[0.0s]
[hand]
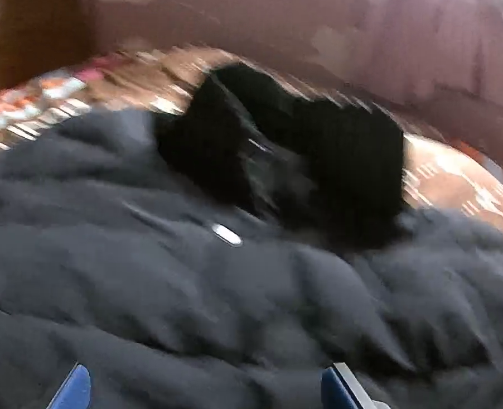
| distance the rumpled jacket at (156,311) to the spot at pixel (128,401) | 0.045 m |
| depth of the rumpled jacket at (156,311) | 0.147 m |
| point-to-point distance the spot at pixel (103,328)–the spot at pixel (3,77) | 1.044 m |
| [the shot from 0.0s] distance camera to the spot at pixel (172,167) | 0.290 m |
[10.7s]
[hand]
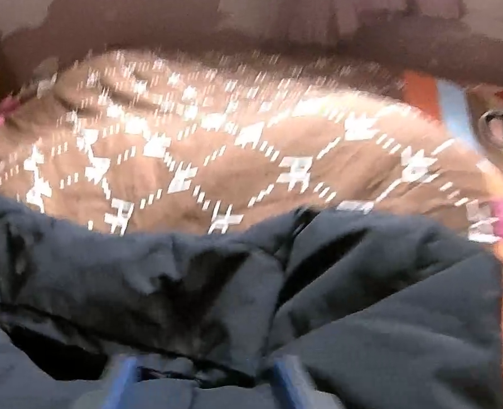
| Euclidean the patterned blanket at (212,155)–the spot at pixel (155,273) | 0.169 m |
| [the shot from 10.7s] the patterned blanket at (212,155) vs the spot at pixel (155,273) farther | the patterned blanket at (212,155) |
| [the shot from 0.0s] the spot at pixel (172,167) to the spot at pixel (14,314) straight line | 0.188 m |
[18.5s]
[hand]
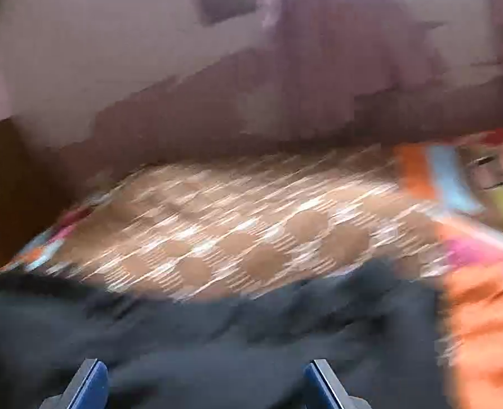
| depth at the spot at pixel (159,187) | 0.816 m |
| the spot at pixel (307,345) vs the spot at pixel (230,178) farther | the spot at pixel (230,178) |
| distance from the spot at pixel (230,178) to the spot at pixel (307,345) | 0.634 m |
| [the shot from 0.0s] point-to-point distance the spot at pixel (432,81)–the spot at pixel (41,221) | 0.917 m |
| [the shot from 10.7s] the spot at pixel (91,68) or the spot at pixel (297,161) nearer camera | the spot at pixel (297,161) |
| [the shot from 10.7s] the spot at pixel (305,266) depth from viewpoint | 0.197 m |
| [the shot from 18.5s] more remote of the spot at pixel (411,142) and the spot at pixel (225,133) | the spot at pixel (225,133) |
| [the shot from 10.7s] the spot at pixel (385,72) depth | 0.633 m |
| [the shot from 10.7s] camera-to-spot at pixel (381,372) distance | 0.120 m |
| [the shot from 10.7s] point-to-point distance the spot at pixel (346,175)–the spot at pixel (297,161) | 0.046 m |
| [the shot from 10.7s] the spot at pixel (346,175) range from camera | 0.276 m |
